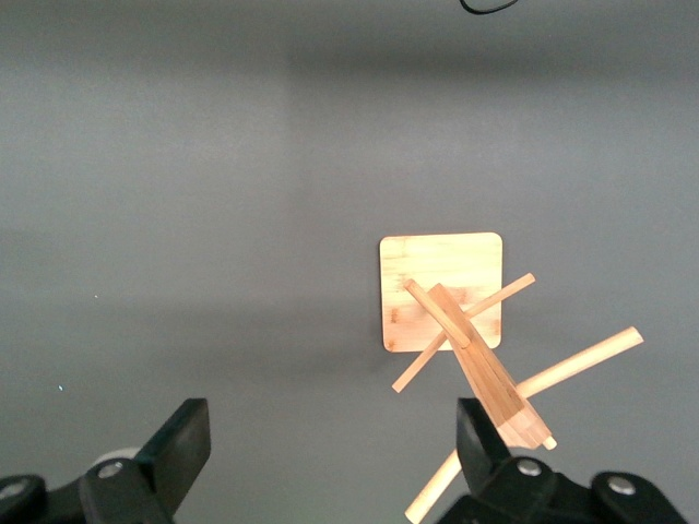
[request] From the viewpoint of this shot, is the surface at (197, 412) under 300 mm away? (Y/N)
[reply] Y
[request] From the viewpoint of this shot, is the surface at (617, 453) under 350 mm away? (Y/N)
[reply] N
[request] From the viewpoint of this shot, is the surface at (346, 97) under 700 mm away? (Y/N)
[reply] Y
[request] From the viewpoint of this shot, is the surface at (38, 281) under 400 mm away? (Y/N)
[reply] N
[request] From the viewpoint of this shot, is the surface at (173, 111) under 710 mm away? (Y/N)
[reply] Y
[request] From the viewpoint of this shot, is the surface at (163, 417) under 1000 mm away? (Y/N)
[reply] Y
